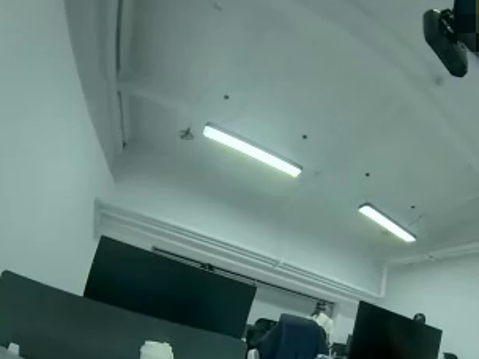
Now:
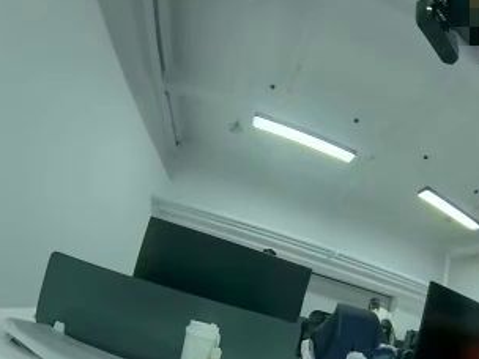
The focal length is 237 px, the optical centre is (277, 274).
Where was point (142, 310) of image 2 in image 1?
[96, 331]
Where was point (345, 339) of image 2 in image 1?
[289, 347]
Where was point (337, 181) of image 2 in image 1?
[283, 195]
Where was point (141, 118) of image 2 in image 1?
[90, 119]
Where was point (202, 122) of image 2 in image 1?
[152, 125]
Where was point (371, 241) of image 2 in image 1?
[314, 251]
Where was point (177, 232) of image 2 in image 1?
[127, 251]
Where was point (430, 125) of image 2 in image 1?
[374, 145]
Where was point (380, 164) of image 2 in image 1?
[324, 180]
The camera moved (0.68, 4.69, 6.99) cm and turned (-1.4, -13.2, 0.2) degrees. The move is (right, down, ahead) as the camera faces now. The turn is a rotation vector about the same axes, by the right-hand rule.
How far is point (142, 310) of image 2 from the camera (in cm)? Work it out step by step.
Same point in image 1: (96, 331)
Lens distortion: too large to triangulate
Depth by eye ≈ 60.4 cm
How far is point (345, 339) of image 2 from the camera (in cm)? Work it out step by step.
Same point in image 1: (289, 347)
Lens distortion: small
Corrected for the turn = (289, 347) rotated by (1.4, 13.2, -0.2) degrees = (345, 343)
Parallax in y = 343 − 339 = 4 px, too small to triangulate
Depth by eye ≈ 140.9 cm
